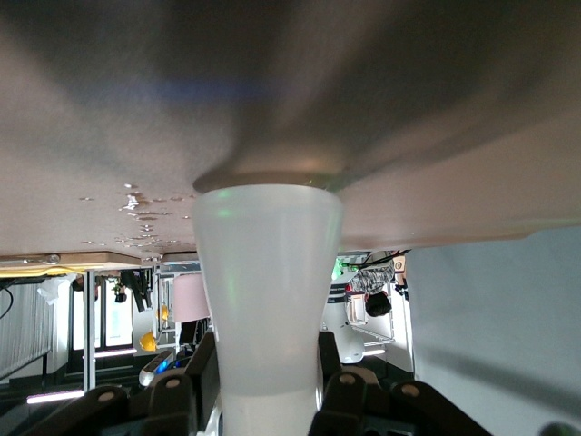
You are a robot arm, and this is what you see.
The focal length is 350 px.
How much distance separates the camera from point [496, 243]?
154.1 cm.
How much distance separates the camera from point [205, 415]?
12.6 cm.
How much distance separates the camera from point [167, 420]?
9.0 cm.
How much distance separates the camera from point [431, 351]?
200.7 cm.
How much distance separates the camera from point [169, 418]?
9.1 cm.
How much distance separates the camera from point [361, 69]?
6.6 cm.
